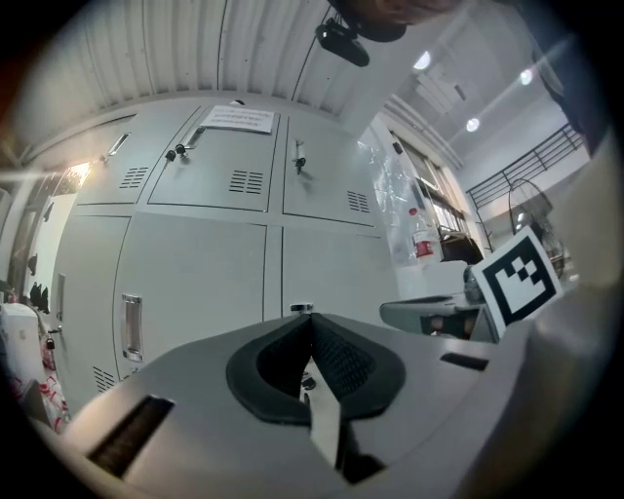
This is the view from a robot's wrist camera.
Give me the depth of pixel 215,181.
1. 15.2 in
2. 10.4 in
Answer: 2. 10.4 in
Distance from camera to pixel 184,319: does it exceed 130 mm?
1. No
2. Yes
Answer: 2. Yes
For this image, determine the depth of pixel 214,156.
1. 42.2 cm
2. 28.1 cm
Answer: 2. 28.1 cm
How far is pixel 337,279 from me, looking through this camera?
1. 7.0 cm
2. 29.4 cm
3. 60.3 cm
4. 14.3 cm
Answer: 2. 29.4 cm
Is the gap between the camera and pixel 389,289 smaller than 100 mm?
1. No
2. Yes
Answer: 1. No
